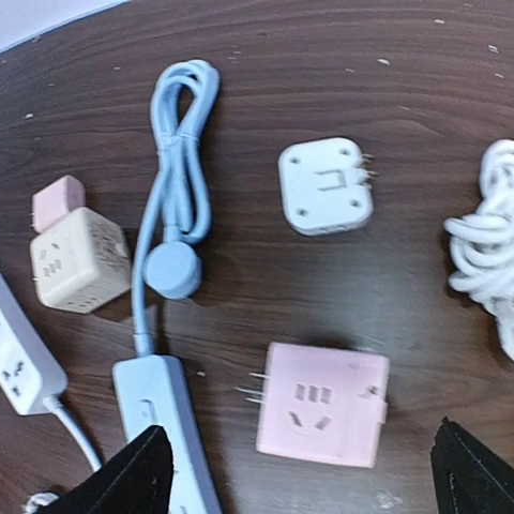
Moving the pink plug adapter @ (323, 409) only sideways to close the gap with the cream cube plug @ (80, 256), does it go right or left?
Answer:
left
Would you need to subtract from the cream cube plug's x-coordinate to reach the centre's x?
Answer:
no
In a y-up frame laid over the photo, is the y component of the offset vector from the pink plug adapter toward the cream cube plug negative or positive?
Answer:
positive
